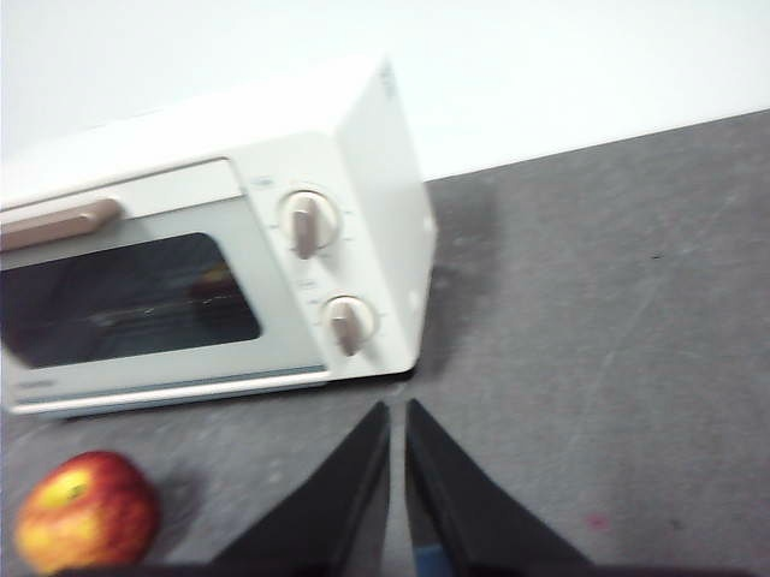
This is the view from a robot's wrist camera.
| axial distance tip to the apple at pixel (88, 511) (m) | 0.134 |
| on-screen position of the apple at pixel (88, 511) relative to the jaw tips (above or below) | below |
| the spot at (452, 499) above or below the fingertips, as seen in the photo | below |
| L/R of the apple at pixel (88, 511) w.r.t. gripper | left |
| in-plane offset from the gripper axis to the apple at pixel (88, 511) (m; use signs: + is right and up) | [-0.172, -0.155] |
